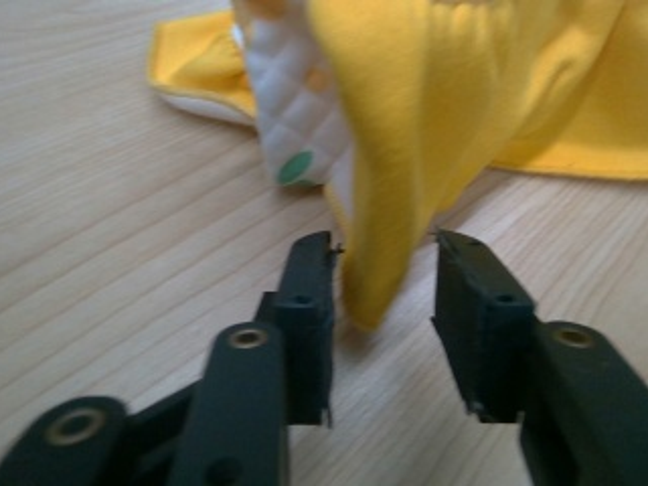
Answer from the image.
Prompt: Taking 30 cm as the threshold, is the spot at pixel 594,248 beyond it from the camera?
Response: Nope.

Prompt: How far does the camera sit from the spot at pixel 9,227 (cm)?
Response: 13.9 cm.

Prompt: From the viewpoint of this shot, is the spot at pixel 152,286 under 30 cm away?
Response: Yep.

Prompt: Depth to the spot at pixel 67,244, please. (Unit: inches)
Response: 5.4 in.

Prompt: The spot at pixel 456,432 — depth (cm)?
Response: 11.4 cm.

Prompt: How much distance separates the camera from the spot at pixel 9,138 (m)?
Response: 0.155 m.

